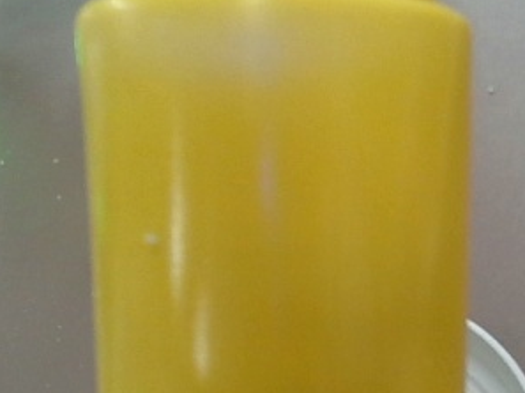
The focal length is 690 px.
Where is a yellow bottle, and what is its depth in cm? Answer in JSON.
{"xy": [274, 62], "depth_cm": 6.8}
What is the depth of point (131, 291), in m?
0.072
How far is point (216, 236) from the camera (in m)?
0.069
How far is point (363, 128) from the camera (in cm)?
7.0
